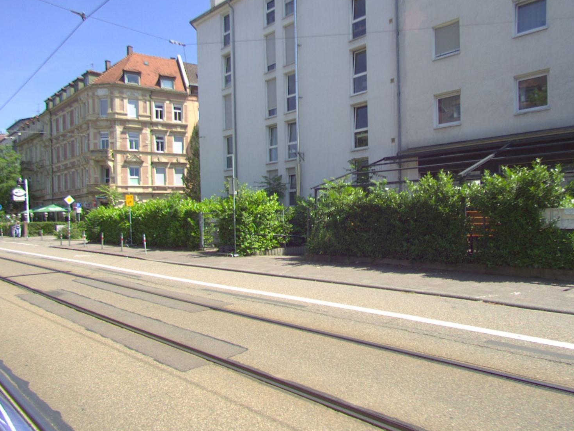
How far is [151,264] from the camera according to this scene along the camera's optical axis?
16.3 meters

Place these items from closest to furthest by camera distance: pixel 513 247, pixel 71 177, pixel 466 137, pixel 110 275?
1. pixel 513 247
2. pixel 110 275
3. pixel 466 137
4. pixel 71 177

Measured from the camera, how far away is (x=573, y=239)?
8161mm

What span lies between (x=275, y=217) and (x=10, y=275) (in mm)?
9607

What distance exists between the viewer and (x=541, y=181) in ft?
28.1

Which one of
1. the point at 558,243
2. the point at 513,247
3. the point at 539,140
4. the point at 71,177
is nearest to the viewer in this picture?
the point at 558,243

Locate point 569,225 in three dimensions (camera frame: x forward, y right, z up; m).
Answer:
(8.24, 6.25, -0.23)

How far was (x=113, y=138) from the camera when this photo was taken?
42.8m

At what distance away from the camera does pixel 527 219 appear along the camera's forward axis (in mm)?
8577

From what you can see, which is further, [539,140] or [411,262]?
[539,140]

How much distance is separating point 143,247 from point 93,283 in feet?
27.8

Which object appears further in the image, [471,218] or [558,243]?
[471,218]

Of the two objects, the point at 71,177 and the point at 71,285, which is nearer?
the point at 71,285

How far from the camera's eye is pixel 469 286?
27.5 feet

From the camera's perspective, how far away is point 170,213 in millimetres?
19262

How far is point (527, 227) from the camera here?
859cm

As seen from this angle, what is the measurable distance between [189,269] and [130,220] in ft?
36.1

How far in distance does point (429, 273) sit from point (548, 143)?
751 cm

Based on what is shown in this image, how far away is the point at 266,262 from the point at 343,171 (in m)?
7.56

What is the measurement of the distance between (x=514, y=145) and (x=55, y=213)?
146 ft

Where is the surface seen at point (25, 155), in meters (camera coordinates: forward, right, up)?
(61.81, -39.78, 8.86)

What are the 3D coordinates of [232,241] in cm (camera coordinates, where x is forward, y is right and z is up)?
(1681, -228, -108)

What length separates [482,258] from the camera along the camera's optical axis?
9542 mm
